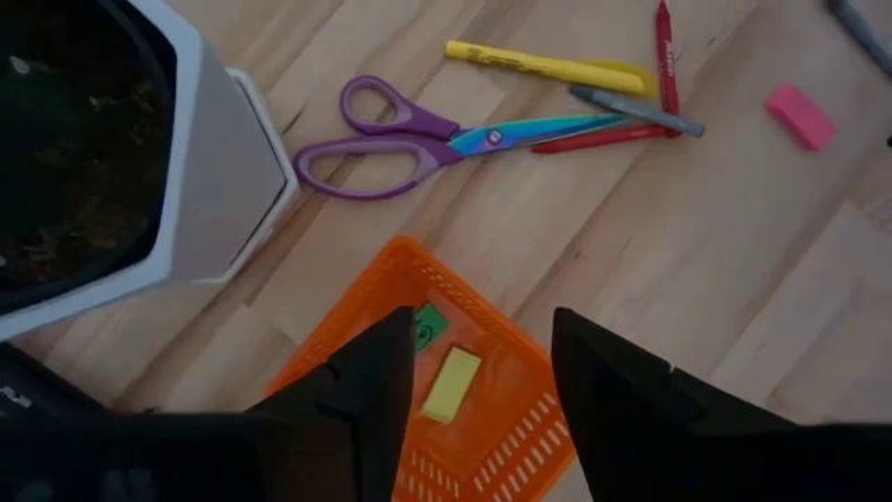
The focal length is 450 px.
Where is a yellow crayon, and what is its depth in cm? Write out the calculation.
Position in the image: (549, 66)
Opposite edges: (446, 44), (654, 84)
Size in the image = sqrt((654 - 446)**2 + (84 - 44)**2) = 212 px
Physical size ~ 13.9 cm
Depth = focal length * physical size / size in the image = 450 * 13.9 / 212 = 29.5 cm
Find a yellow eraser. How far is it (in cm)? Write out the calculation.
Position in the image: (452, 384)
Opposite edges: (435, 418), (467, 352)
Size in the image = sqrt((467 - 435)**2 + (418 - 352)**2) = 73 px
Physical size ~ 4.7 cm
Depth = focal length * physical size / size in the image = 450 * 4.7 / 73 = 29.0 cm
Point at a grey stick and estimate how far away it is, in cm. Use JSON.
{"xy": [634, 108], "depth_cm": 28.6}
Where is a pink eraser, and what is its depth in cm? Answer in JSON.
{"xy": [800, 115], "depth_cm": 30.4}
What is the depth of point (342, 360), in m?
0.077
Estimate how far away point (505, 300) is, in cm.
29.4
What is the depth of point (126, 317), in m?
0.271
